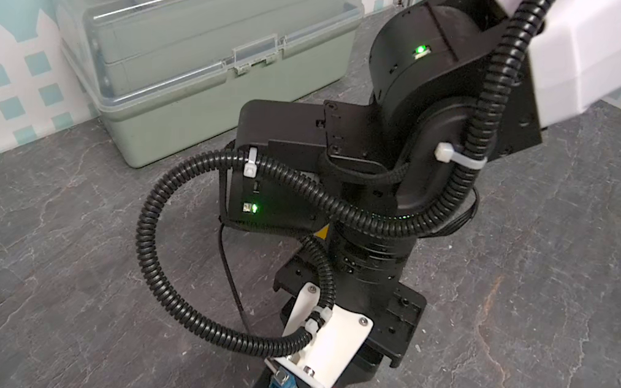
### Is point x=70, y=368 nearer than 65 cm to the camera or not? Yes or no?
Yes.

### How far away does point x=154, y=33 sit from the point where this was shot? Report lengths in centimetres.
45.7 cm.

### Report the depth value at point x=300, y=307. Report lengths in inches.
11.2 in.

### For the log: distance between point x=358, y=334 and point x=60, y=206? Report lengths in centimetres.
42.9 cm.

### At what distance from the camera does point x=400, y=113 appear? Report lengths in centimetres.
21.1 cm.

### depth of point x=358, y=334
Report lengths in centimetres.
28.4 cm.

